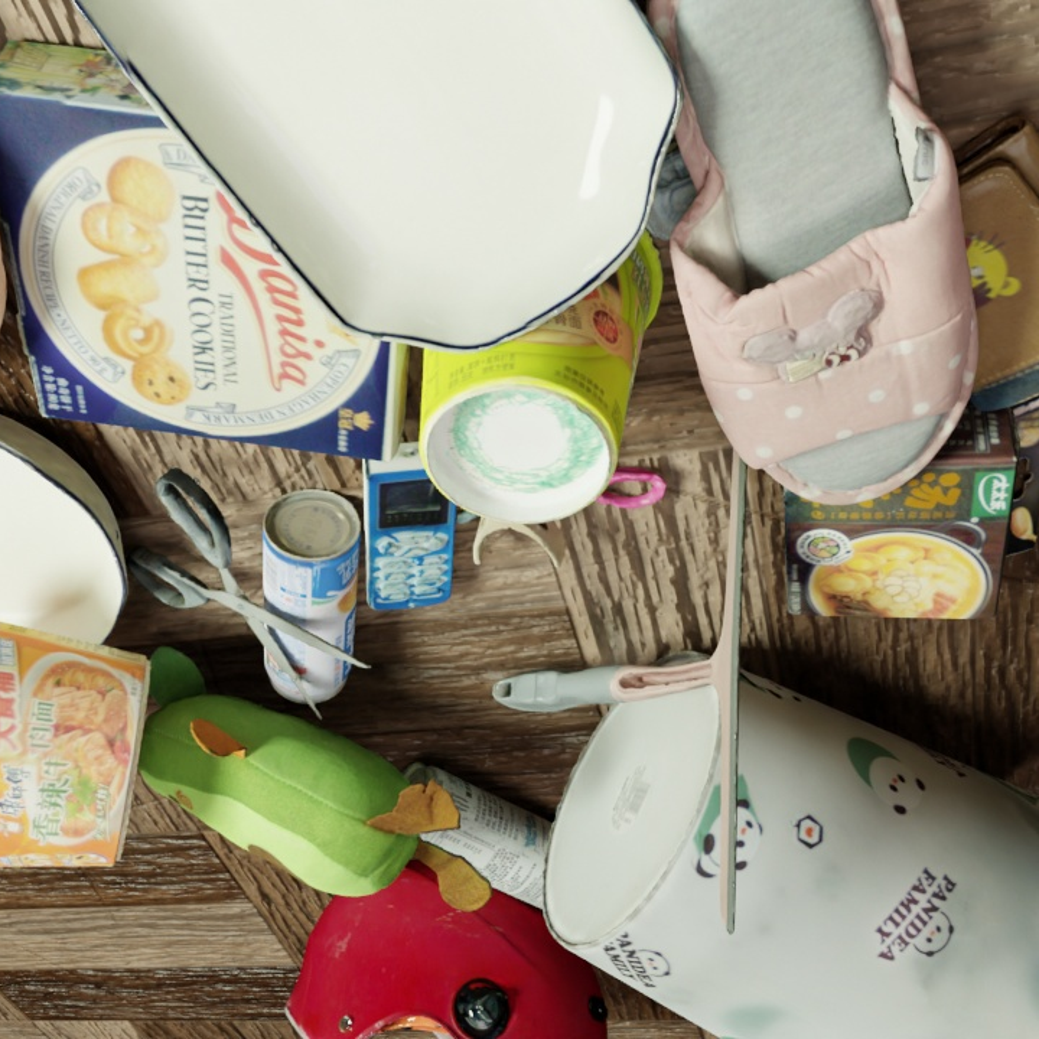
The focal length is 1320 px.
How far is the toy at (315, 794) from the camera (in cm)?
80.3
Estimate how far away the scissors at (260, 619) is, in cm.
73.9
